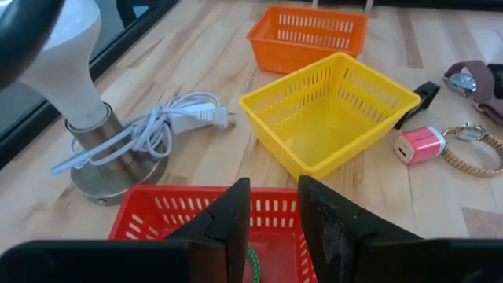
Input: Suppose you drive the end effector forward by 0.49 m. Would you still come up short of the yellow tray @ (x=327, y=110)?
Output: No.
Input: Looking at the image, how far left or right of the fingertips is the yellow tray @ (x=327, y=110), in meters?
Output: 0.084 m right.
